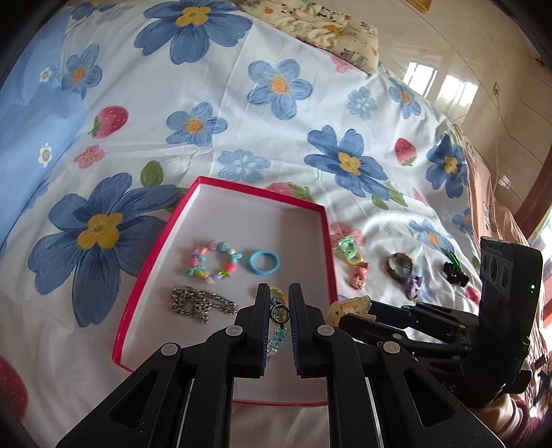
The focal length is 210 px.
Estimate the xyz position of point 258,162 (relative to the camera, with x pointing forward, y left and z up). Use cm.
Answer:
(44.4, 4.5, 16.0)

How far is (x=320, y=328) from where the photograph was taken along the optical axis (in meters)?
0.077

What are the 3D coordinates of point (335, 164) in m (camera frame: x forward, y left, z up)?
(0.548, -0.156, 0.198)

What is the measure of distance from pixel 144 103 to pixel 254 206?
0.395m

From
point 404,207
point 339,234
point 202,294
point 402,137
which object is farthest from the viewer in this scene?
point 402,137

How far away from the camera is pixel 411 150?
631 mm

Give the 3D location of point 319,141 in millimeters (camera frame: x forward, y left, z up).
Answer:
(547, -114, 266)

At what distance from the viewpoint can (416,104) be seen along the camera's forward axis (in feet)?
1.824

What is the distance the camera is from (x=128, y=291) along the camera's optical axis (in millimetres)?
188

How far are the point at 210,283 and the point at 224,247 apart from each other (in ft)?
0.169

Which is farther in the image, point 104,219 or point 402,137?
point 402,137

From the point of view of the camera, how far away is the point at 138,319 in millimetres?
169

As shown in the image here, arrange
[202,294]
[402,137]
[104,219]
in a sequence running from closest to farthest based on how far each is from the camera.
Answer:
[202,294] < [104,219] < [402,137]

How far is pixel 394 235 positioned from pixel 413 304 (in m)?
0.160

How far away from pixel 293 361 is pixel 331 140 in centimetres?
56.2

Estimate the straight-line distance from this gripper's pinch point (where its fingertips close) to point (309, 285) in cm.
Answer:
14.2

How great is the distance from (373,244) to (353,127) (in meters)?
0.399

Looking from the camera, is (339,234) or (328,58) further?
(328,58)

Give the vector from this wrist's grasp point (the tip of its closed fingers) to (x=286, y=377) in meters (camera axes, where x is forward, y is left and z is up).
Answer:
(0.048, -0.008, -0.107)

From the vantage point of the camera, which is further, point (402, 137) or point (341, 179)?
point (402, 137)

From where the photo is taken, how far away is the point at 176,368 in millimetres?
57

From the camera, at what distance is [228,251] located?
25.9 centimetres

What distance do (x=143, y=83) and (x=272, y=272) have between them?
518 mm

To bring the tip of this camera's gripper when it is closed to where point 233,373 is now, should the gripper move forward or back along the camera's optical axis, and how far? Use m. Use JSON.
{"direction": "back", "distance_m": 0.066}

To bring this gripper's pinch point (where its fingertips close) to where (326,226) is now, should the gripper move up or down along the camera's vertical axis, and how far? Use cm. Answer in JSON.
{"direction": "up", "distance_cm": 5.0}

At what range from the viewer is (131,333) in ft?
0.509

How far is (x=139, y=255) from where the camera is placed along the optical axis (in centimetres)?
21.7
